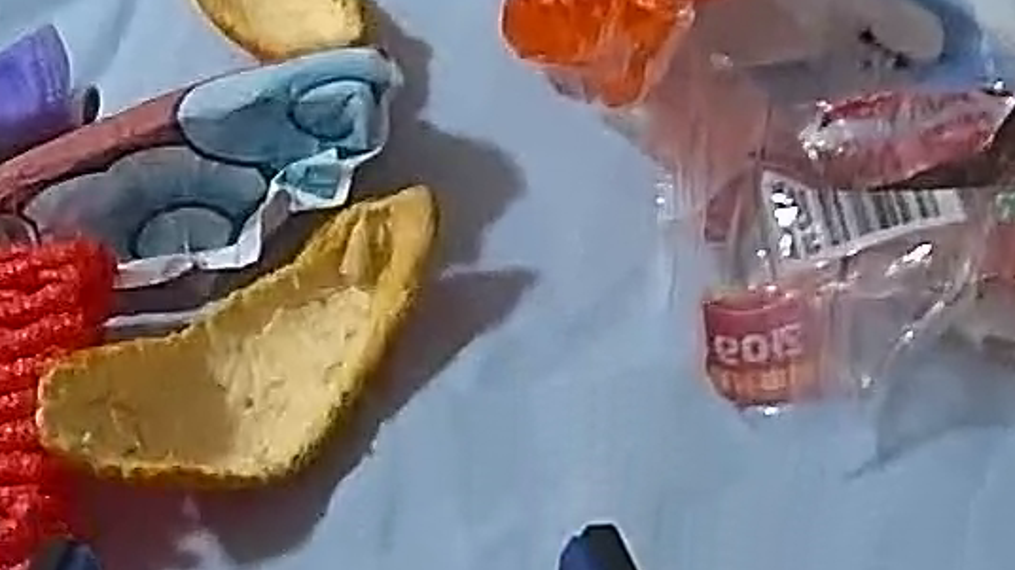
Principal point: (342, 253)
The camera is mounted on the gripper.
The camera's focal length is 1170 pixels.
Write the position of the yellow peel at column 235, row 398 relative to the camera as x, y, z, in cm, using the axes x right, y down, z forward. -1.6, 1.9, 17.6
